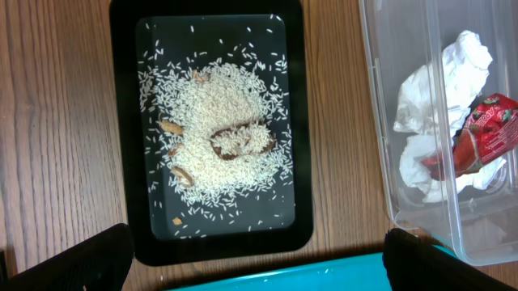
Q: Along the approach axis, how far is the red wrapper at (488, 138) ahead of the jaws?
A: Approx. 8.1 inches.
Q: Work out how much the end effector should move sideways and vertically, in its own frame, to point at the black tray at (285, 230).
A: In the end effector's frame, pointing the fingers straight at the black tray at (285, 230) calls for a shift of 1.2 inches to the right and 6.1 inches down.
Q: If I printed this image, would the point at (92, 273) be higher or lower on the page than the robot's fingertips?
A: In the image, the point at (92, 273) appears lower than the robot's fingertips.
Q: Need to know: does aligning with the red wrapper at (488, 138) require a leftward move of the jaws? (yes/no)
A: No.
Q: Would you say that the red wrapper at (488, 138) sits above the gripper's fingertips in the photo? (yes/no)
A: Yes.
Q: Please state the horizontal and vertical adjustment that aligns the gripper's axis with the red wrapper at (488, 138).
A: It's 10.4 inches to the right and 2.1 inches down.
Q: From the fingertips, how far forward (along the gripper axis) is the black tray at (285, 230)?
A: 6.6 inches or so.
